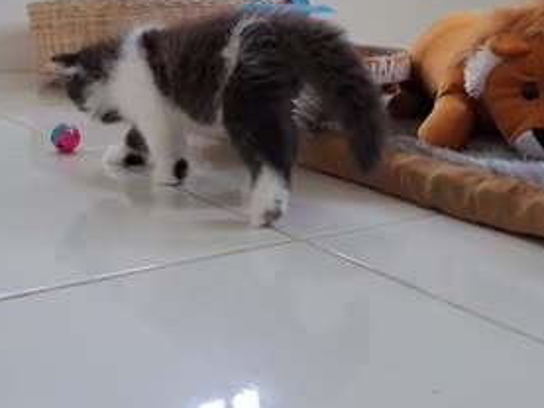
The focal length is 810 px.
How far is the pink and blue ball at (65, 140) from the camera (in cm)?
128.5
